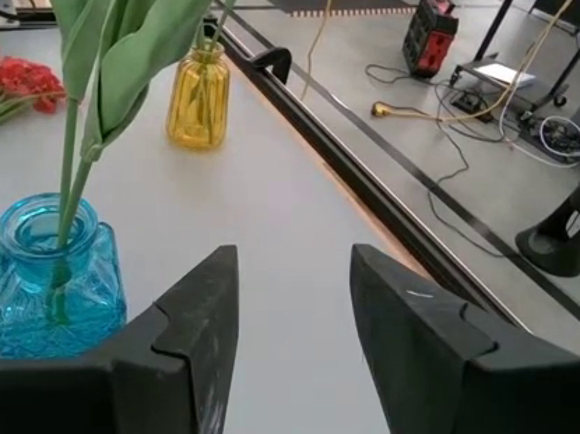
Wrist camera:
Tell the distance of the fingers tips to the yellow vase at pixel column 197, row 110. Give it in mm. roughly 395mm
If the gripper moves 70mm in the direction it points, is it still short of the long leaf at pixel column 151, row 48, or not? Reply YES or NO. NO
Tell me the end-effector-frame translation to the blue vase at pixel column 55, row 292. Give it in mm. 110mm left, 71mm down, 98mm forward
Operator check: the long leaf at pixel column 151, row 48 left or right of TCP? left
